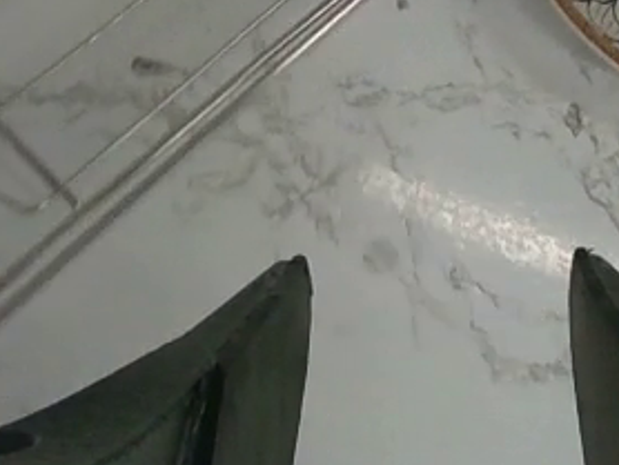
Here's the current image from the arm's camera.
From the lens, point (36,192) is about 31.1 centimetres away.
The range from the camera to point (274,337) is 12.2 centimetres.
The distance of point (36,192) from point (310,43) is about 10.8 centimetres.
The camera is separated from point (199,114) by 31.8 centimetres.
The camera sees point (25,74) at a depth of 31.1 centimetres.
